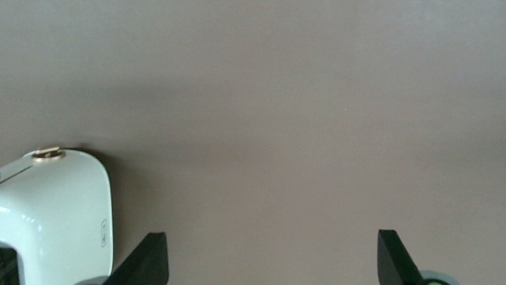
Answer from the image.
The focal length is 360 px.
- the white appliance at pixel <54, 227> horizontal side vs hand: left
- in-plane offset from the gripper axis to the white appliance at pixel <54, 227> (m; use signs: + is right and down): (-0.273, 0.104)
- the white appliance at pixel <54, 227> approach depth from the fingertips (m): 0.239
